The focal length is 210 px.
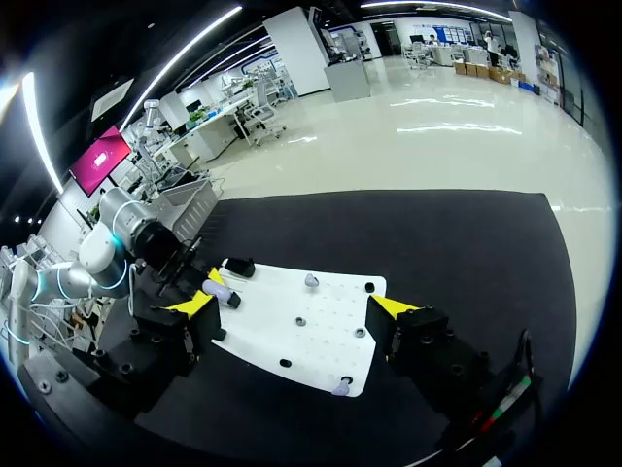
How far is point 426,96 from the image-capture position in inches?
97.16

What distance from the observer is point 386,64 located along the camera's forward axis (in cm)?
461.2

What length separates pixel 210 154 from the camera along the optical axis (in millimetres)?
3636

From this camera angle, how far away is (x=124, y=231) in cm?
26.6

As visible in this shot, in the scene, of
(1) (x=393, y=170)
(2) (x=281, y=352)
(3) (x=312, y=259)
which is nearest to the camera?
(2) (x=281, y=352)

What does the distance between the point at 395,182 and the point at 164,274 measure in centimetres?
159.7

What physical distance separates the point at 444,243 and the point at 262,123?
3.474m

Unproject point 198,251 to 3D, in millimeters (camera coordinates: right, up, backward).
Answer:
(-245, -59, -456)

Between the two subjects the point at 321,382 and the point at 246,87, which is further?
the point at 246,87

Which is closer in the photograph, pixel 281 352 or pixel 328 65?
pixel 281 352

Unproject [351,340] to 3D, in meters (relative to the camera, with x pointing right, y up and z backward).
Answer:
(0.062, -0.135, -0.215)

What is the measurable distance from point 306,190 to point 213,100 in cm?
558.3

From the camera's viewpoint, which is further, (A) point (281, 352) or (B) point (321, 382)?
(A) point (281, 352)

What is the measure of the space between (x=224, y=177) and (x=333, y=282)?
2847 mm

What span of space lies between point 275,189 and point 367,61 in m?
6.194

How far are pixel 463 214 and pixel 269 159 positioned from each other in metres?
2.586

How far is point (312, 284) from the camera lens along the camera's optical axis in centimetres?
25.8

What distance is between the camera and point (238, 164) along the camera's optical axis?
2.887 metres

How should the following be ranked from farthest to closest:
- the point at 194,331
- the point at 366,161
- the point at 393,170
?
the point at 366,161
the point at 393,170
the point at 194,331

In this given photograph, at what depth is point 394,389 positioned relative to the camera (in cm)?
15.7

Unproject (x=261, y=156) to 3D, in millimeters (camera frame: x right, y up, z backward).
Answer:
(-533, 1009, -2774)

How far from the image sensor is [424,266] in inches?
9.57

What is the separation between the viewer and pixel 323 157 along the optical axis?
2130mm
